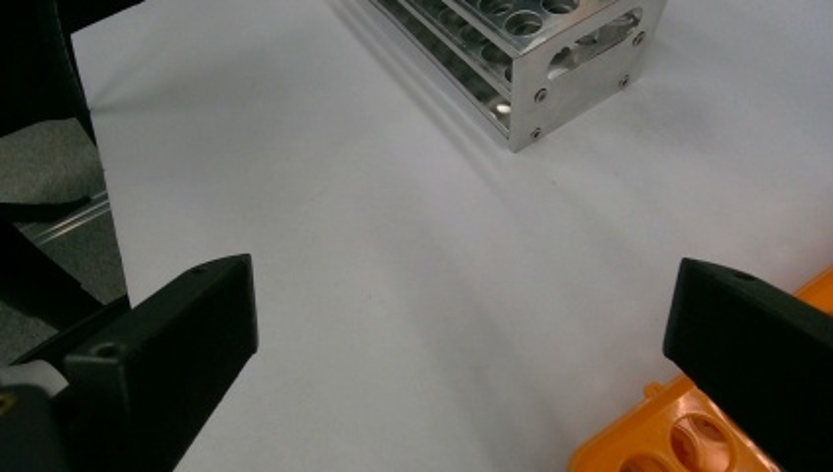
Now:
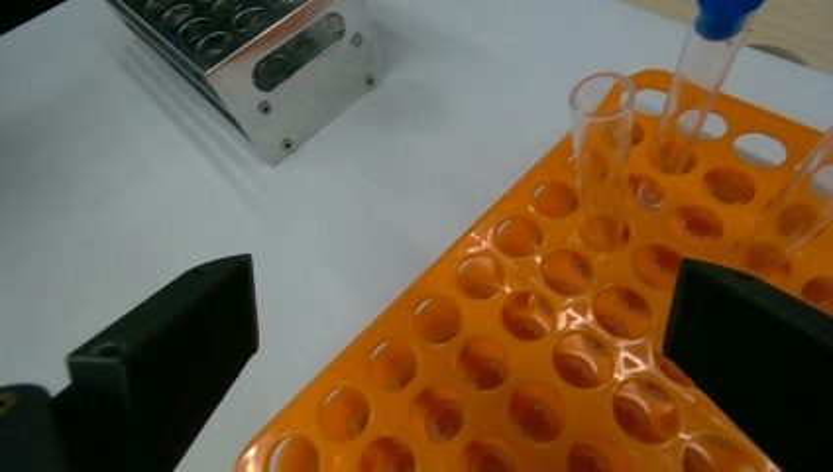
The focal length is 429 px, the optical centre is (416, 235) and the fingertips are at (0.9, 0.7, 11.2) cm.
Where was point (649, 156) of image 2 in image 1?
out of view
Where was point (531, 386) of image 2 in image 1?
out of view
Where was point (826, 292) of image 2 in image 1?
out of view
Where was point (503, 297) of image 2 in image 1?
out of view
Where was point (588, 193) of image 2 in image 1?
out of view
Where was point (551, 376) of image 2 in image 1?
out of view
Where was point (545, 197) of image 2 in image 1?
out of view
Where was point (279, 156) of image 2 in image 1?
[524, 143]
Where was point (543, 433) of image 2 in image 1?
out of view
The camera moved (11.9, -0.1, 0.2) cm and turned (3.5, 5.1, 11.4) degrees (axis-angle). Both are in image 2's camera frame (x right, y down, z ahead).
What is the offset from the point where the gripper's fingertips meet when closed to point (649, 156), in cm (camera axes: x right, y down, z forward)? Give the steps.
Match in image 1: out of view, so can't triangulate
Estimated depth ≈ 17.1 cm
Right of the camera = (x - centre x) · depth / focal length = (649 - 416) · 17.1 / 429 = 9.3 cm
Down from the camera = (y - centre y) · depth / focal length = (156 - 235) · 17.1 / 429 = -3.1 cm
Offset = (right, down, depth) - fingertips = (9.3, -3.1, 17.1) - (0.9, 0.7, 11.2) = (8.4, -3.8, 5.9) cm
Between the fingers? no
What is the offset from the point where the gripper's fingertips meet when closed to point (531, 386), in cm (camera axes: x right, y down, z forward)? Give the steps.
Match in image 1: out of view, so can't triangulate
Estimated depth ≈ 13.8 cm
Right of the camera = (x - centre x) · depth / focal length = (531 - 416) · 13.8 / 429 = 3.7 cm
Down from the camera = (y - centre y) · depth / focal length = (386 - 235) · 13.8 / 429 = 4.9 cm
Offset = (right, down, depth) - fingertips = (3.7, 4.9, 13.8) - (0.9, 0.7, 11.2) = (2.8, 4.2, 2.6) cm
Between the fingers? no
